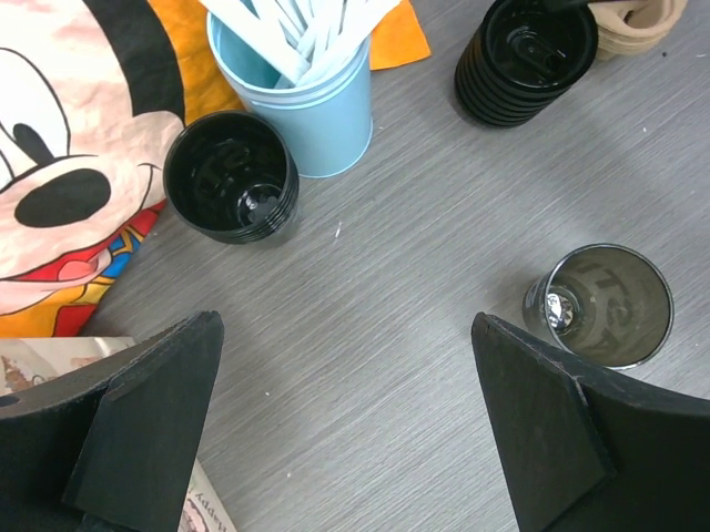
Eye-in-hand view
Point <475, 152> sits 41.6 cm from the camera.
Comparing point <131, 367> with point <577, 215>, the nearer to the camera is point <131, 367>.
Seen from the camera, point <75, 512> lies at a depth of 7.3 cm.
